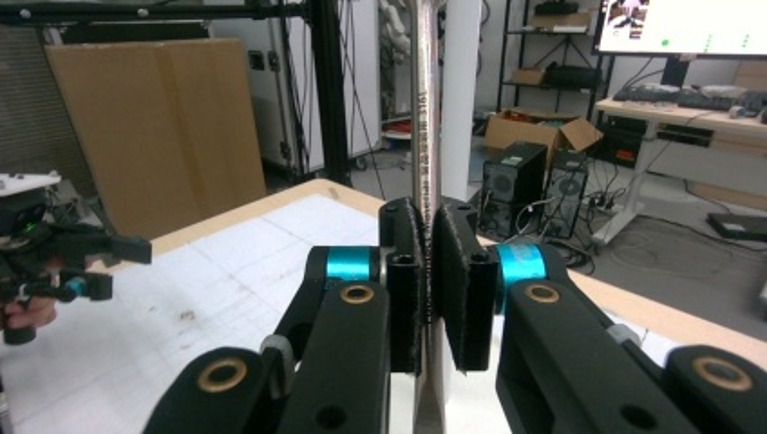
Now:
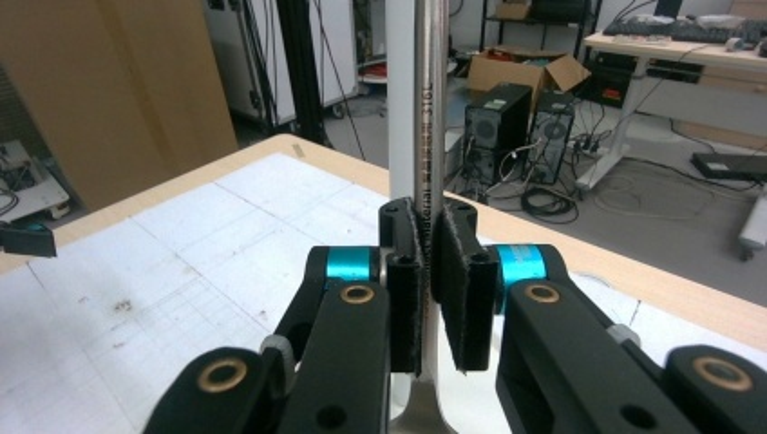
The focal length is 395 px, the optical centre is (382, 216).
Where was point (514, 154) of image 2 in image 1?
[530, 208]
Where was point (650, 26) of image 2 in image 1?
[657, 93]
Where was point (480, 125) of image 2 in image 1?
[497, 180]
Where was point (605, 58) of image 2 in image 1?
[616, 121]
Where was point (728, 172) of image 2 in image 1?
[744, 233]
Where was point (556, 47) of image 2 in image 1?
[569, 111]
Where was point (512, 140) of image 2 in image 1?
[529, 194]
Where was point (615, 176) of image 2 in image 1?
[631, 233]
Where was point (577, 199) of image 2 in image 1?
[593, 254]
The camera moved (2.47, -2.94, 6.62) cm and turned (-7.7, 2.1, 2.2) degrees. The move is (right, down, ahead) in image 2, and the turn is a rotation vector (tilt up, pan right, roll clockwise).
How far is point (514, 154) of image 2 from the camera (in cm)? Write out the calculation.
In image 1: (530, 208)
Lens distortion: small
Without the rotation = (530, 208) rotated by (7.7, -2.1, -2.2) degrees = (514, 149)
Parallax in y = 149 - 154 = -5 px, too small to triangulate
Depth ≈ 175.2 cm
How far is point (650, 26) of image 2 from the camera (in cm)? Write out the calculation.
In image 1: (657, 93)
Lens distortion: small
Without the rotation = (657, 93) rotated by (7.7, -2.1, -2.2) degrees = (644, 25)
Parallax in x = 644 - 650 = -6 px, too small to triangulate
Depth ≈ 138.7 cm
